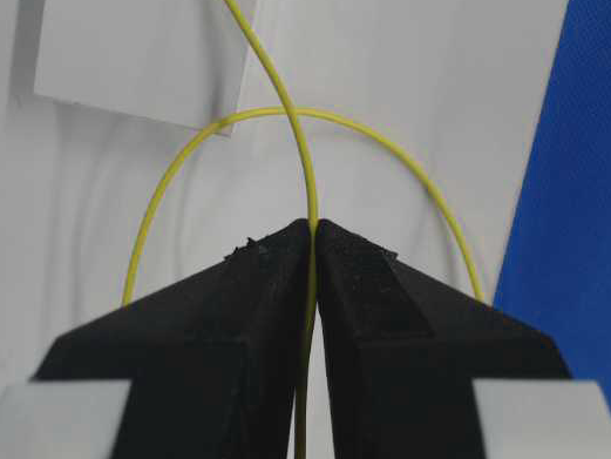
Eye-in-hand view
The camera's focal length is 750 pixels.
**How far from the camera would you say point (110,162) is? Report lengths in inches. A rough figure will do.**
9 inches.

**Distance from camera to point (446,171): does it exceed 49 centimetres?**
Nope.

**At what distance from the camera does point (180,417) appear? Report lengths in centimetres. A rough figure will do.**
7 centimetres.

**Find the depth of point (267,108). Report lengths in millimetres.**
219 millimetres.

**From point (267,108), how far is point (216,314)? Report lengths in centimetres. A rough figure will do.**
14 centimetres.

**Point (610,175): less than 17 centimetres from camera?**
Nope.

